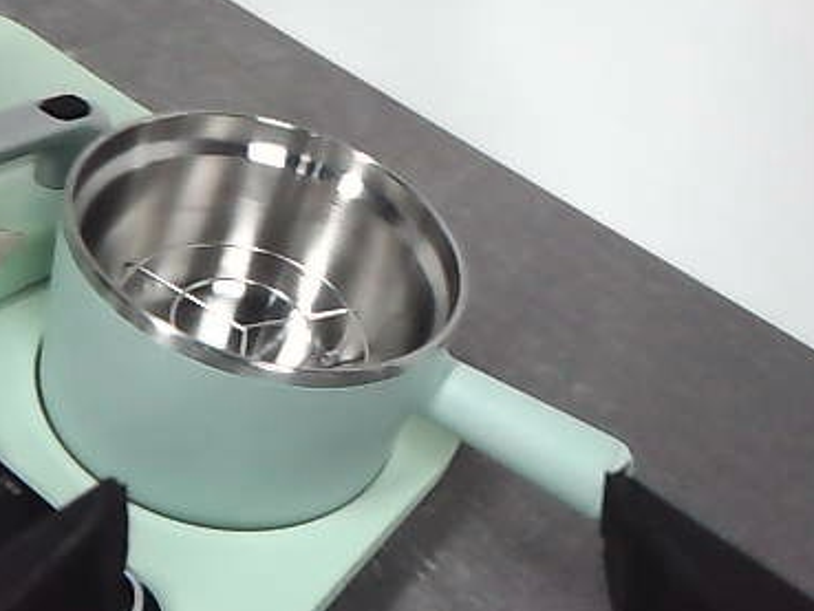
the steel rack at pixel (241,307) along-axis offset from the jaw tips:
0.28 meters
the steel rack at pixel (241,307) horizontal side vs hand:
Left
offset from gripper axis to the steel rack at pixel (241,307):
Left 0.05 meters, down 0.09 meters
